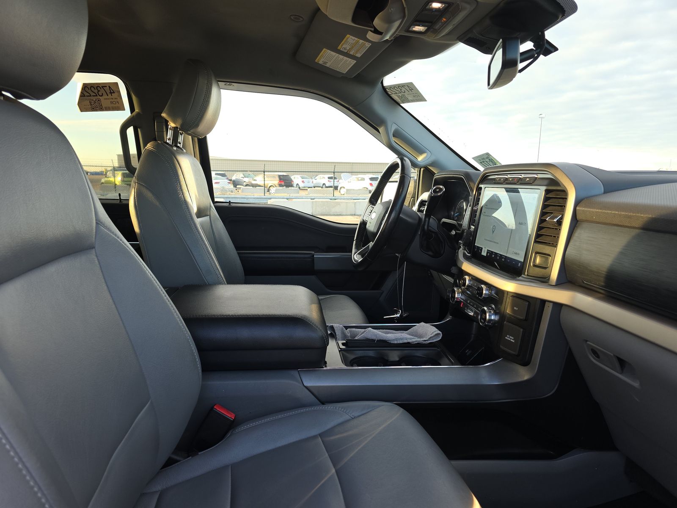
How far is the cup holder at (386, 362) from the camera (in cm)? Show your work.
Endpoints: (350, 360), (438, 361)
Real span: about 20.0 cm
Span in the image = sqrt((438 - 350)^2 + (361 - 360)^2) = 88 px
Focal length: about 450 px
Depth = focal length * real span / span in the image = 450 * 20.0 / 88 = 102.3 cm
